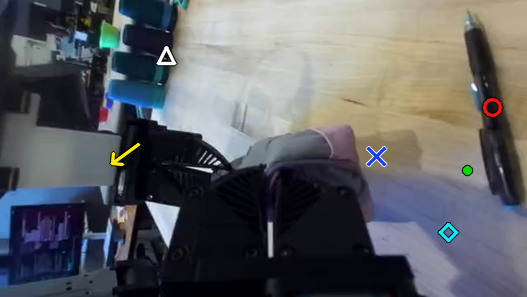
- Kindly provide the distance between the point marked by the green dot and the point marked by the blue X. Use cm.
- Around 7.9 centimetres.
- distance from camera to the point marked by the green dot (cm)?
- Around 22.6 centimetres.
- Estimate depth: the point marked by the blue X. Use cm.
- Around 29.1 centimetres.
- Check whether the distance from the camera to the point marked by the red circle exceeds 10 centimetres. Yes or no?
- Yes.
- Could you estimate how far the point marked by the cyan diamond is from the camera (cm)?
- Around 23.3 centimetres.
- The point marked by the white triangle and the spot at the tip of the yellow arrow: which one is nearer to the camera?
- The spot at the tip of the yellow arrow.
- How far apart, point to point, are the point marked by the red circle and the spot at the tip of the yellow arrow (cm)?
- Around 35.2 centimetres.
